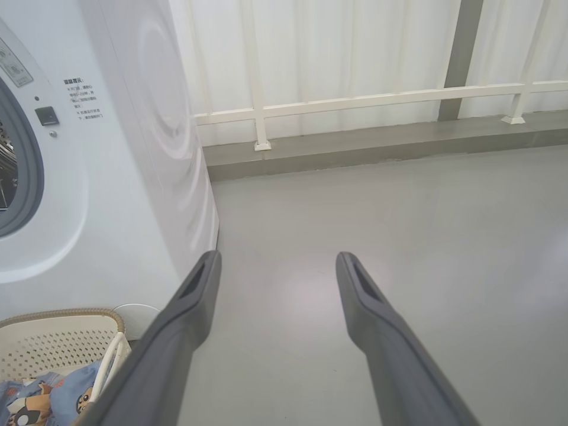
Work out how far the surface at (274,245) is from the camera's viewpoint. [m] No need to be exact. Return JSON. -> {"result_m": 0.85}
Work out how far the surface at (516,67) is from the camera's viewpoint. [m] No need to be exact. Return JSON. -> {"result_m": 1.28}
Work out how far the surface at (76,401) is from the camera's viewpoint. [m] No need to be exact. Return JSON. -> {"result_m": 0.40}
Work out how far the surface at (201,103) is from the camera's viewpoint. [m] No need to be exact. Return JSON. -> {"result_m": 1.27}
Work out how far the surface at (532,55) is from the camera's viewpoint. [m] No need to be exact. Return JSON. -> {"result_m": 1.22}
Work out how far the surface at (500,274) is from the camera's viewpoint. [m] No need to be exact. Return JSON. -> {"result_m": 0.69}
